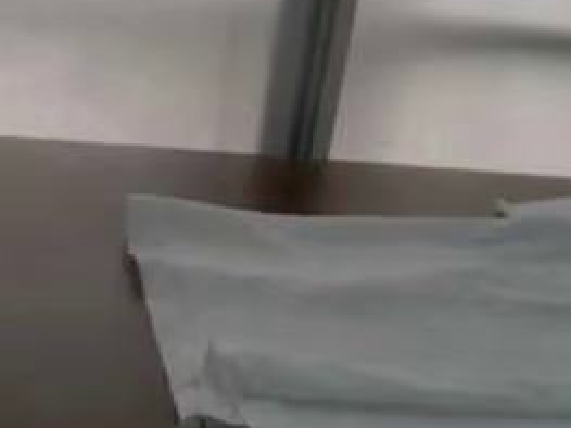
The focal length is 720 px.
The camera sees the surface at 565,374 at a depth of 39.1cm.
The camera sees the surface at 166,144 at a depth of 91.7cm.
The camera sees the surface at 420,161 at a depth of 101.3cm.
The camera sees the surface at 237,303 at a depth of 40.2cm.
The camera sees the surface at 496,309 at a depth of 44.8cm.
The camera sees the surface at 404,331 at a depth of 40.4cm.
Between the surface at 237,303 and the surface at 496,309, the distance is 15.9cm.
